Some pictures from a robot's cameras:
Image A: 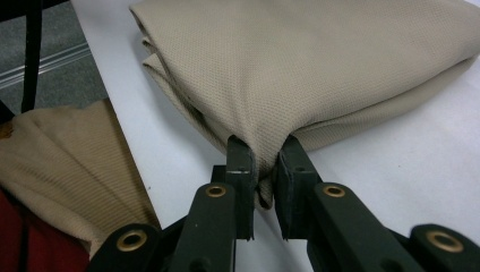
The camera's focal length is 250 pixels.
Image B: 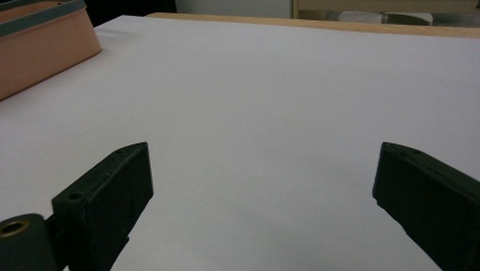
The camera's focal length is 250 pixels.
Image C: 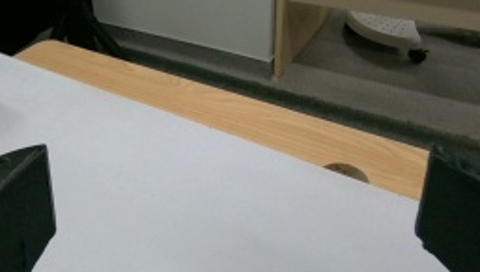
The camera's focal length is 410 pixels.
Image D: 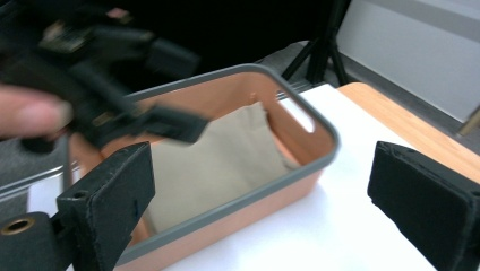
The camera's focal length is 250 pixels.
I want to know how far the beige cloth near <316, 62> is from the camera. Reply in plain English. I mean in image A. The beige cloth near <316, 62> sits 115mm from the camera.
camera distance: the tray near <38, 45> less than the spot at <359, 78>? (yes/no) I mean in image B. no
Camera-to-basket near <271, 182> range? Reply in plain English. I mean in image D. The photo places the basket near <271, 182> at a depth of 220mm.
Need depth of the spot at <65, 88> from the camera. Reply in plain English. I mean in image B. The distance between the lens and the spot at <65, 88> is 359mm.
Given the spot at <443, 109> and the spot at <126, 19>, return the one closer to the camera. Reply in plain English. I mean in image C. Looking at the spot at <443, 109> and the spot at <126, 19>, the camera sits closer to the spot at <443, 109>.
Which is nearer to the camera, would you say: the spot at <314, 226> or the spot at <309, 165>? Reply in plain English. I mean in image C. Of the spot at <314, 226> and the spot at <309, 165>, the one in front from the camera's view is the spot at <314, 226>.
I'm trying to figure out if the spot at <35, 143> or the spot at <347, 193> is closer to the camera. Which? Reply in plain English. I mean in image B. Of the spot at <35, 143> and the spot at <347, 193>, the one in front from the camera's view is the spot at <347, 193>.
